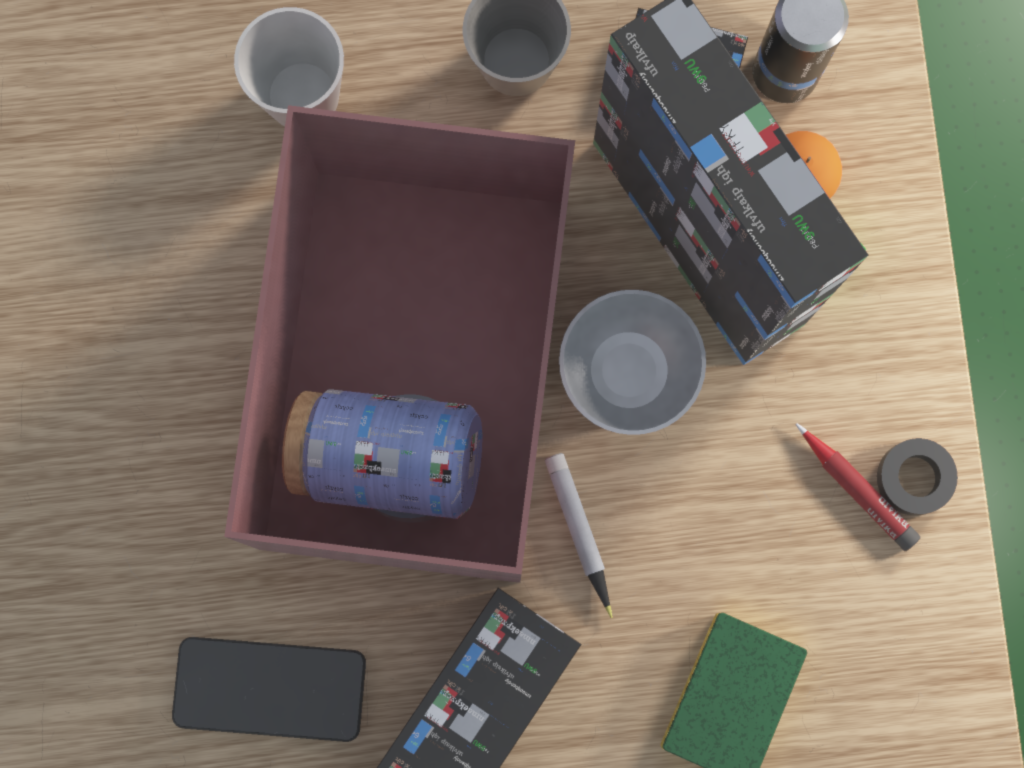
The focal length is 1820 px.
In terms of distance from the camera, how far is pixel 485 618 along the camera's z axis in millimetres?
1310

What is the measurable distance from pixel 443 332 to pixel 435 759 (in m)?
0.326

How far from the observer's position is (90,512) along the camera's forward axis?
1390 mm

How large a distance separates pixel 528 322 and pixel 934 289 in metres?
0.316

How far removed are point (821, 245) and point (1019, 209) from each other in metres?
1.023

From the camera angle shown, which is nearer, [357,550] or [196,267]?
[357,550]

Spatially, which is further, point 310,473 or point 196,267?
point 196,267

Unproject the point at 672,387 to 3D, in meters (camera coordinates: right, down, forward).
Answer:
(0.123, 0.003, 1.393)

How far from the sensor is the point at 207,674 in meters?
1.365

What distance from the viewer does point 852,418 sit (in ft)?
4.593

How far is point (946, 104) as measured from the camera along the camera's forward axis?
2.110m

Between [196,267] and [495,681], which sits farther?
[196,267]

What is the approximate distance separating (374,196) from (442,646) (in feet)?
1.154

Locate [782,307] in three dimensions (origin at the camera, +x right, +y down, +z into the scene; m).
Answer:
(0.176, -0.050, 1.184)

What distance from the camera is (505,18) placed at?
1.421 m

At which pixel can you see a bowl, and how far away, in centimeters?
(632, 362), 140.2 centimeters

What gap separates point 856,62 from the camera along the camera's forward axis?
56.69 inches

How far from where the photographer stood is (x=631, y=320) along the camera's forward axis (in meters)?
1.399
